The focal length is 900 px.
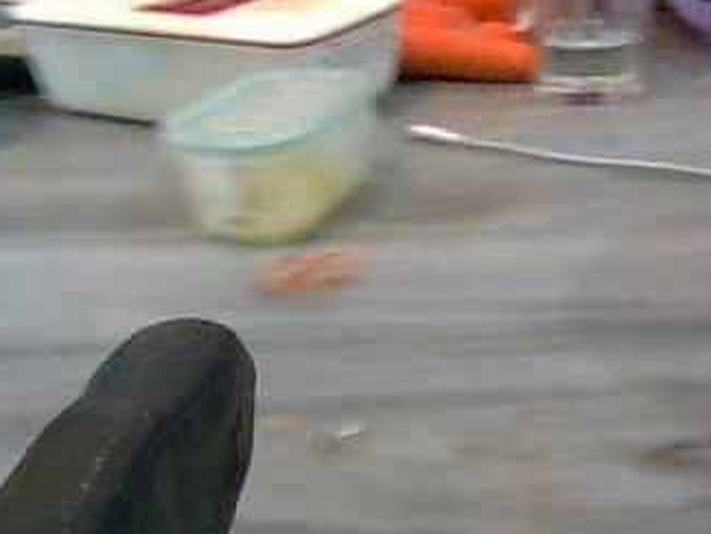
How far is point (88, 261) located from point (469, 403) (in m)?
0.19

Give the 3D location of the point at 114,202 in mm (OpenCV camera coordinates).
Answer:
(-107, -28, 428)

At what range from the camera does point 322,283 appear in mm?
333

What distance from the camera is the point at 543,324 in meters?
0.29

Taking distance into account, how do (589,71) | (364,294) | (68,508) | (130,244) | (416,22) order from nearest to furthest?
(68,508), (364,294), (130,244), (589,71), (416,22)

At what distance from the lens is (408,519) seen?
218 mm

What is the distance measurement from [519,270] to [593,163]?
106 millimetres

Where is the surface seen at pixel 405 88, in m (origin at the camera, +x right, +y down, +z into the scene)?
(0.031, -0.104, 0.534)

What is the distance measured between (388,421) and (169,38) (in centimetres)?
28.4

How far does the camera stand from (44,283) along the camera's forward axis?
36.1cm

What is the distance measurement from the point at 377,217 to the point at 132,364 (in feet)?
0.96

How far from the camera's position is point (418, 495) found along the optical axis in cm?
22.5

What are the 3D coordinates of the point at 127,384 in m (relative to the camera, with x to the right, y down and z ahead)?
(-0.020, 0.011, 0.084)

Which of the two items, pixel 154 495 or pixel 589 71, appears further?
pixel 589 71

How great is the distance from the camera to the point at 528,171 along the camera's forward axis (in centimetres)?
40.4

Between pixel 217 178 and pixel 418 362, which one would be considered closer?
pixel 418 362

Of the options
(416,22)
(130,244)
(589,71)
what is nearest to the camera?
(130,244)

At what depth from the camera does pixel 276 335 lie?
0.30m

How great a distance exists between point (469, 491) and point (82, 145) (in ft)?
1.16

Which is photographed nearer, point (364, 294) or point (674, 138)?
point (364, 294)

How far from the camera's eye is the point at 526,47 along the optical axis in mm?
509

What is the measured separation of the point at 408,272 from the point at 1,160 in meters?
0.27

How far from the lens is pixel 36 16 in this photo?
523mm
